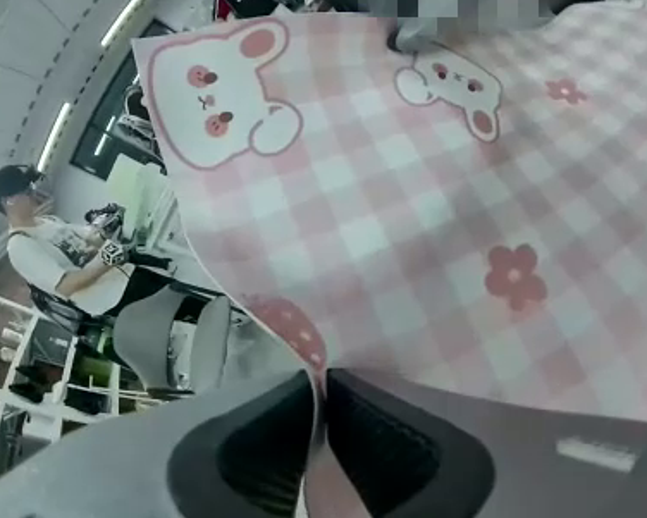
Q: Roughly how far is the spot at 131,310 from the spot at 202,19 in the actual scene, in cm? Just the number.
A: 550.6
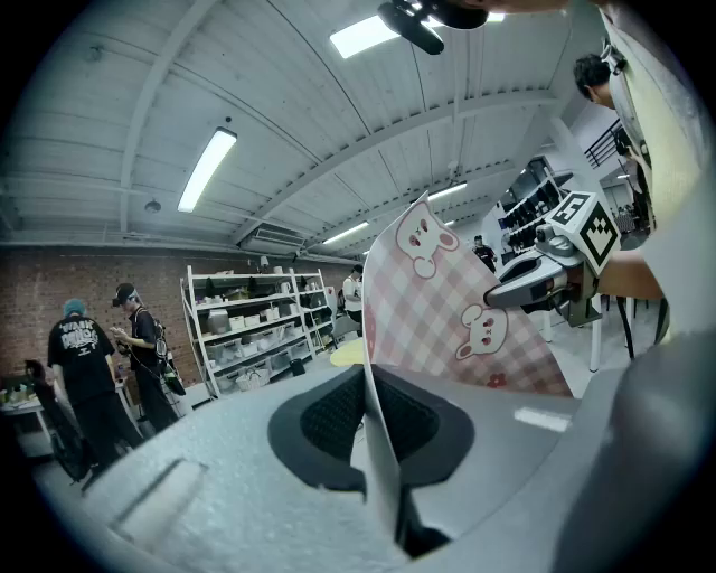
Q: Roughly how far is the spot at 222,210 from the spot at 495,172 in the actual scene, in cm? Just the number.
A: 493.1
